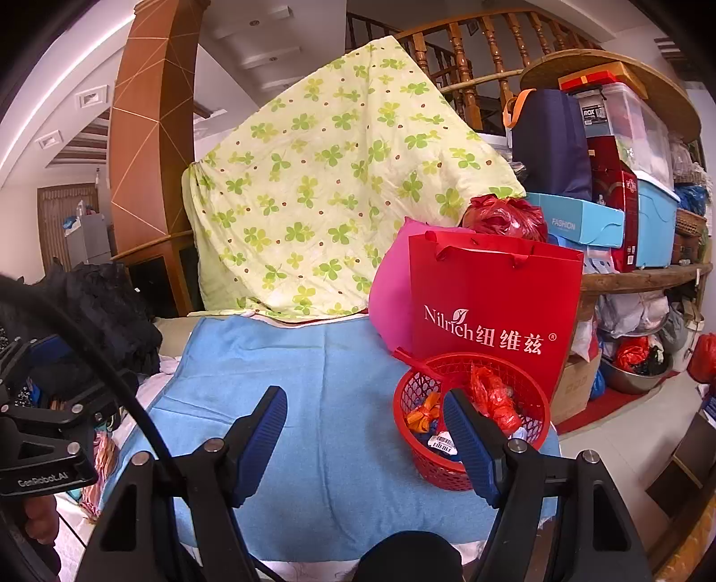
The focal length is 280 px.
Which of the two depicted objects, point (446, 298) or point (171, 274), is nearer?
point (446, 298)

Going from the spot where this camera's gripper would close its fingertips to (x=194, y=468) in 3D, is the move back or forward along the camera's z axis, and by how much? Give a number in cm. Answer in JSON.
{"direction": "back", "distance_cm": 6.4}

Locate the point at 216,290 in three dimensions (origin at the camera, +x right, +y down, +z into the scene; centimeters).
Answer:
(-73.0, -12.5, 123.9)

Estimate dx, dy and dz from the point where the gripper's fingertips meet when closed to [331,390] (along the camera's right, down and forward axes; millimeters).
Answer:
(-72, 137, 490)

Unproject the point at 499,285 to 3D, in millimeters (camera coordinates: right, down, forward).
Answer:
(215, -48, 394)

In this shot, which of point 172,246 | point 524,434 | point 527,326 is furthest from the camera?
point 172,246

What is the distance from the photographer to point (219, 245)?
1.081 metres

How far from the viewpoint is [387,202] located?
0.953 meters

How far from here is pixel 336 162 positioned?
1.096 m

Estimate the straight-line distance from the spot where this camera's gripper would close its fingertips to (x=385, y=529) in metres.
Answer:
0.341

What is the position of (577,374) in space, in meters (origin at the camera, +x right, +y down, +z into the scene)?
(0.781, 0.213, 0.759)

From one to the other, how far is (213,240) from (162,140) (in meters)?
0.588

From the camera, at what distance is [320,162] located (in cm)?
109.4

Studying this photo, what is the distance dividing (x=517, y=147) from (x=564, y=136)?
0.182 metres

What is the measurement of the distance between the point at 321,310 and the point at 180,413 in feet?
2.232

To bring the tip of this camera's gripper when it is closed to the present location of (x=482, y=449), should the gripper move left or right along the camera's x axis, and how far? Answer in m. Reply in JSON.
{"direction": "right", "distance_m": 0.039}

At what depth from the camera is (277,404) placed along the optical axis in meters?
0.110

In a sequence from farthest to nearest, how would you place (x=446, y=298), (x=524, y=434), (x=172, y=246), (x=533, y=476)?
(x=172, y=246)
(x=446, y=298)
(x=524, y=434)
(x=533, y=476)

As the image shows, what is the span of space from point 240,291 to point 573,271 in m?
1.272

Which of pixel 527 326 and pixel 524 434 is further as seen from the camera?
pixel 527 326

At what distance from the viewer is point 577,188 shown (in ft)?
1.797

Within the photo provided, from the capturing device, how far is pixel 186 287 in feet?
3.628

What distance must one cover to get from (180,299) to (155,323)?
17.1 centimetres

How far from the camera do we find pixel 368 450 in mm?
450

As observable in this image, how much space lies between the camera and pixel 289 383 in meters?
0.670

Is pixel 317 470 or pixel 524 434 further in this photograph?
pixel 317 470

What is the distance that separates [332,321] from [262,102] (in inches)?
159.19
